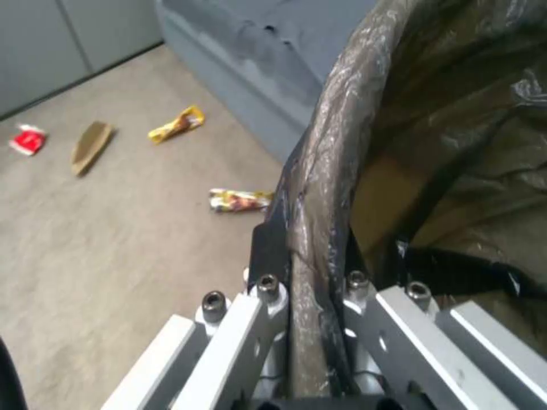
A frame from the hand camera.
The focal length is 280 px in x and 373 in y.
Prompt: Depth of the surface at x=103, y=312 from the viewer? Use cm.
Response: 62.7 cm

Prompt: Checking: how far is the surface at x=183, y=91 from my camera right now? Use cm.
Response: 123.2 cm

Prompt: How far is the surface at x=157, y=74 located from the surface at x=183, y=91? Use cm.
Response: 24.8 cm

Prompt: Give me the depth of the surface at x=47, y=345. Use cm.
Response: 59.9 cm

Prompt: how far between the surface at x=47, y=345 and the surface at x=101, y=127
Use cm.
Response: 69.4 cm

